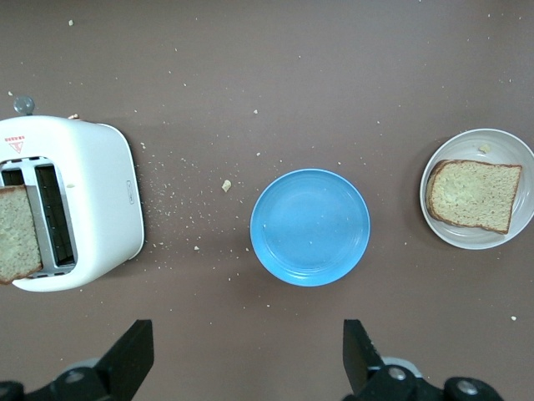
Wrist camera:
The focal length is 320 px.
**Would moving the gripper left in the camera's view bring it closer to the toaster?**
Yes.

**If this image were rotated 180 degrees, which side of the gripper would the toaster be on, right or left?**
Right.

